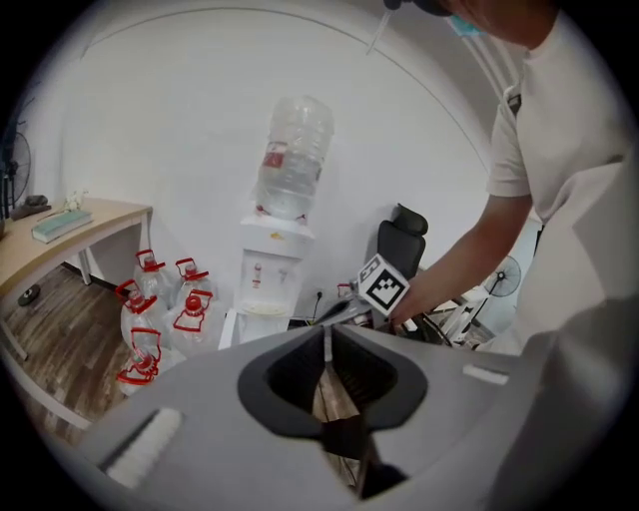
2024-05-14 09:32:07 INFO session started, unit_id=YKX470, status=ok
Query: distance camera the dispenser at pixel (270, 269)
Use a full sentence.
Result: Seen from the camera, the dispenser at pixel (270, 269) lies at a depth of 62.6 cm.
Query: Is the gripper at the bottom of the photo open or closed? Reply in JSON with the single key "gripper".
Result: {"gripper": "closed"}
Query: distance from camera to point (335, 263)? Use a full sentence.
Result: The image puts point (335, 263) at a depth of 101.8 cm.
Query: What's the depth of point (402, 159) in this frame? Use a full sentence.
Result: The distance from the camera to point (402, 159) is 83.7 cm.
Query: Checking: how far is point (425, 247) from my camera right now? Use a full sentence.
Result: In this image, the depth of point (425, 247) is roughly 116.0 cm.
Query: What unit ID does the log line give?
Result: The unit ID is YKX470
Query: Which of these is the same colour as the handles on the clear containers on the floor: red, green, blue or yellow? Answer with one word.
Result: Red
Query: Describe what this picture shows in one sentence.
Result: A fisheye view over a grey gripper shows a white-walled room with a wooden desk, a bottled-water machine, clear containers with red handles on the floor, and a person in white reaching in from the right.
